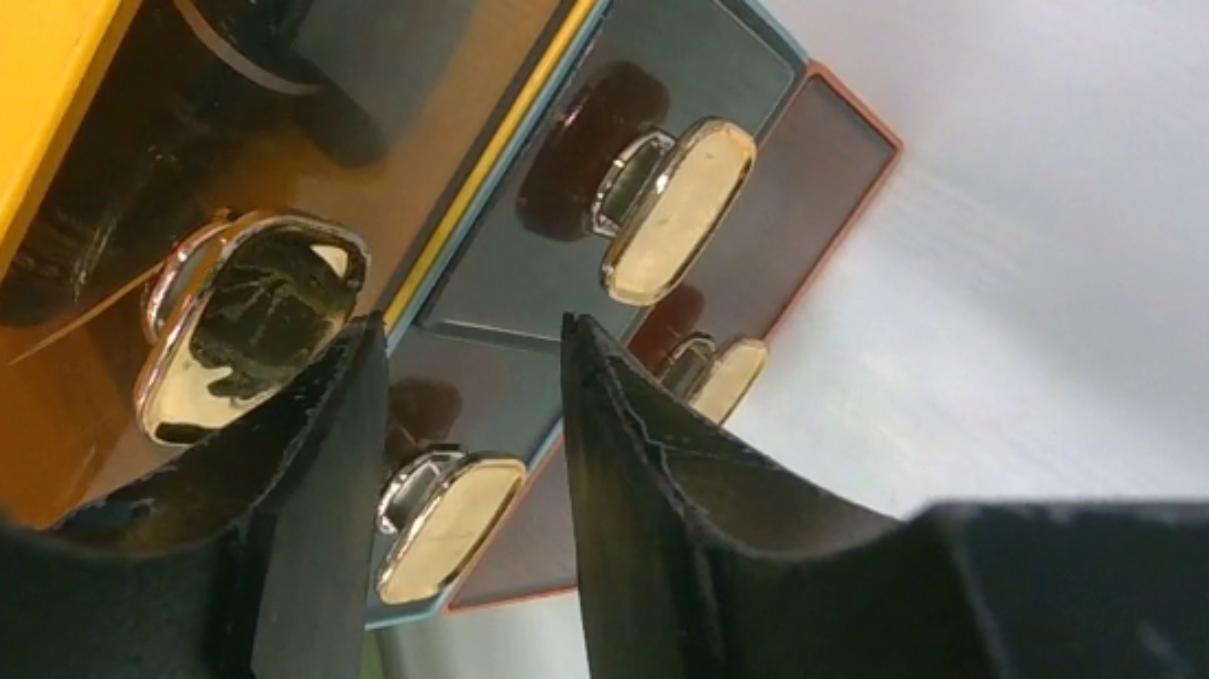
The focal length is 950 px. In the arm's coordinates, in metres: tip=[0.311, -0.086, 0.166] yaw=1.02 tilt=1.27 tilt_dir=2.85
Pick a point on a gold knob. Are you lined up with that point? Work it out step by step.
Gold knob: pixel (256, 288)
Spot straight below the gripper: (828, 408)
Gap right in the picture ≈ -0.014 m
Gap up in the picture ≈ 0.003 m
Picture right, in the arm's axes = (cos(yaw), sin(yaw)) = (cos(1.02), sin(1.02)) = (0.523, 0.852)
Picture up, in the arm's axes = (-sin(yaw), cos(yaw)) = (-0.852, 0.523)
Move = gap right × picture right + gap up × picture up = -0.014 × (0.523, 0.852) + 0.003 × (-0.852, 0.523) = (-0.010, -0.010) m
New position = tip + move = (0.311, -0.086) + (-0.010, -0.010) = (0.301, -0.096) m
Distance to move = √((-0.010)² + (-0.010)²) = 0.014 m
Lined up (within 0.02 m)? 0.014 < 0.02, so yes
